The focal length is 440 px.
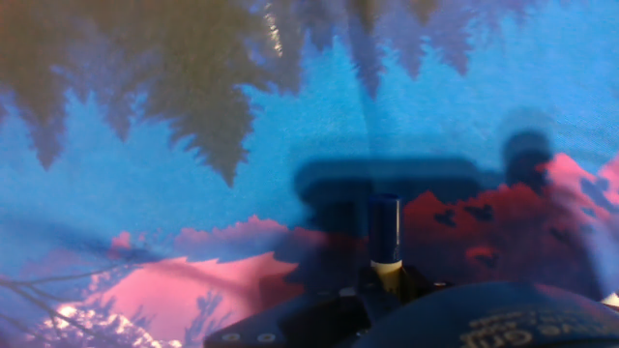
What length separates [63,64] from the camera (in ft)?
0.71

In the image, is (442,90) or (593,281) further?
(593,281)

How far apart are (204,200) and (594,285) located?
22.8 cm

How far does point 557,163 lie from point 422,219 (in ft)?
0.26

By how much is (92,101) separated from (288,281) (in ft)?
0.46

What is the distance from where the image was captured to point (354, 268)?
24.4 centimetres

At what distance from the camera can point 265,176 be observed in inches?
9.17

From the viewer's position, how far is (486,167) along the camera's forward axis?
9.40 inches

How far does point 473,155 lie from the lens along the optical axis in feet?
0.78

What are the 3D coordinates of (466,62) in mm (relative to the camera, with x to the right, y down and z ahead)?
(78, -59, 227)

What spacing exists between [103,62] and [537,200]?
240mm

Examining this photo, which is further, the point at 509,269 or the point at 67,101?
the point at 509,269

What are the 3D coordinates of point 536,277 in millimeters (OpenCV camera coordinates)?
(127, 59, 253)

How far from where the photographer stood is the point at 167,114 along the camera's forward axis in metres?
0.23

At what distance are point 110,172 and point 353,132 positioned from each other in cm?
12.8

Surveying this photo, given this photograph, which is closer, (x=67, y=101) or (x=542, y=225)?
(x=67, y=101)

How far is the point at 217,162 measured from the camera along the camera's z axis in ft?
0.76

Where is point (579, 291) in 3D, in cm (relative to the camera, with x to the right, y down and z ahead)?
(15.4, 6.7, 25.6)

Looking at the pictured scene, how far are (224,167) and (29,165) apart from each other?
0.10 meters

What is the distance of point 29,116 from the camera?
0.723 feet

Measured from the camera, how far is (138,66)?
0.22m
